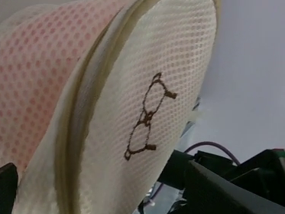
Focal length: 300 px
### How close are the fingertips to the bra at x=17, y=75, distance-wise, in centimeters?
6.2

